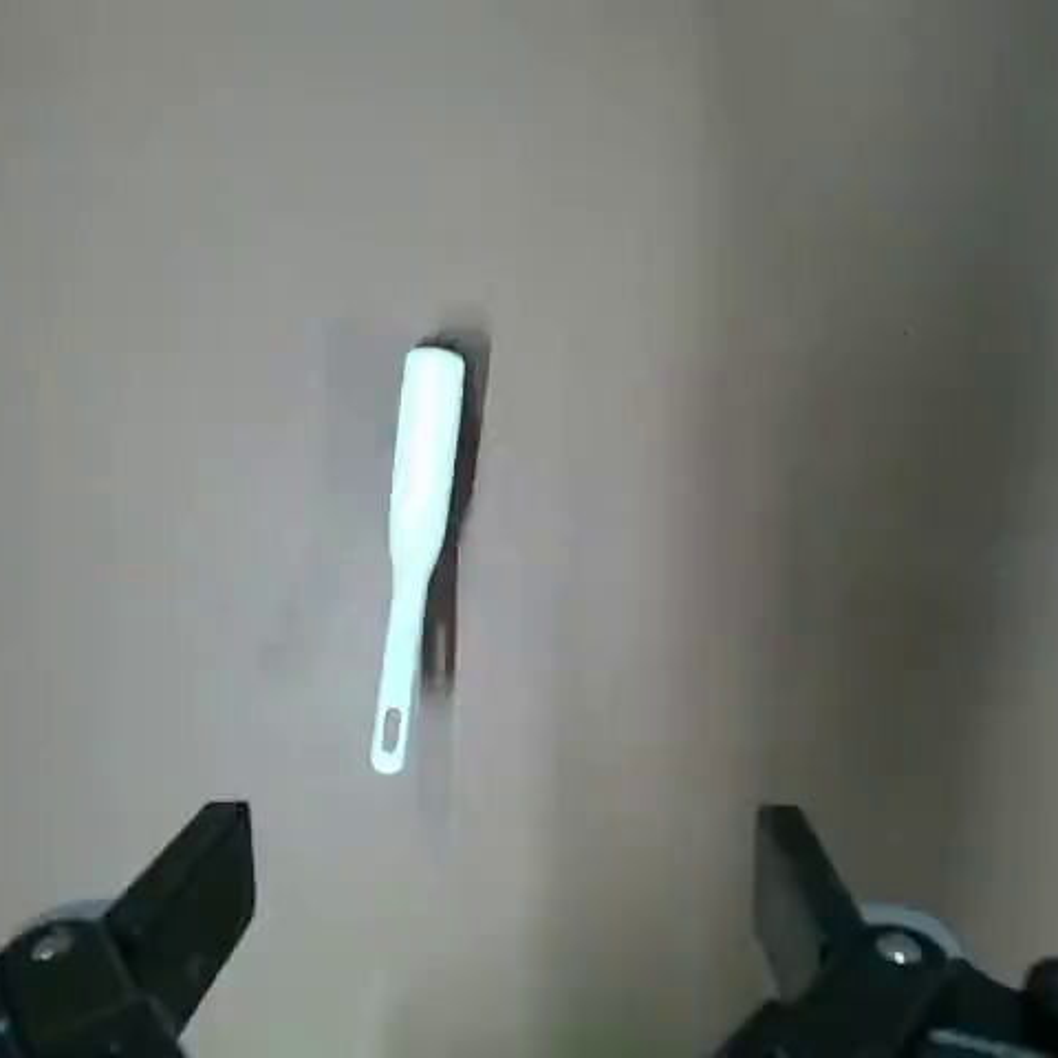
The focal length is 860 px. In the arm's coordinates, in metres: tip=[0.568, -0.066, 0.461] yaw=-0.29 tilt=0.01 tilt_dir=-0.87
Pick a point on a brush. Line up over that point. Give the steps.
Brush: pixel (415, 532)
Where the gripper would land: (547, 526)
Gap right in the picture ≈ -0.088 m
Gap up in the picture ≈ 0.002 m
Picture right, in the arm's axes = (cos(yaw), sin(yaw)) = (cos(-0.29), sin(-0.29)) = (0.958, -0.286)
Picture up, in the arm's axes = (-sin(yaw), cos(yaw)) = (0.286, 0.958)
Move = gap right · picture right + gap up · picture up = -0.088 · (0.958, -0.286) + 0.002 · (0.286, 0.958) = (-0.084, 0.027) m
Goal = tip + move = (0.568, -0.066) + (-0.084, 0.027) = (0.484, -0.039) m
Distance to move = √((-0.084)² + 0.027²) = 0.088 m
Already lined up (within 0.02 m)? 0.088 ≥ 0.02, so no
